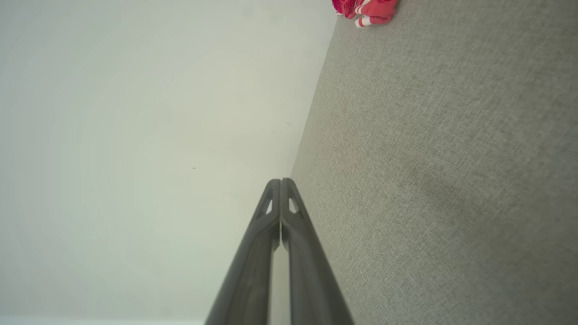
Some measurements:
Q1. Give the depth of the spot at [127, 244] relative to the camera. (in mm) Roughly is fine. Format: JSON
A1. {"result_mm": 693}

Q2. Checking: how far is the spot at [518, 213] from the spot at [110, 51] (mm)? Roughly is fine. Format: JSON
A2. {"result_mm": 728}

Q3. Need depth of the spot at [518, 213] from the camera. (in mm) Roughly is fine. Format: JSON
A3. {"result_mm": 107}

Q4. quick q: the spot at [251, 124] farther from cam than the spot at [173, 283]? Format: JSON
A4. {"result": false}

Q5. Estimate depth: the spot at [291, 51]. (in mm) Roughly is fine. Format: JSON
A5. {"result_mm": 533}

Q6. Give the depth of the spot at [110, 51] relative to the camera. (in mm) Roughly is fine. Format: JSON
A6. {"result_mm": 494}

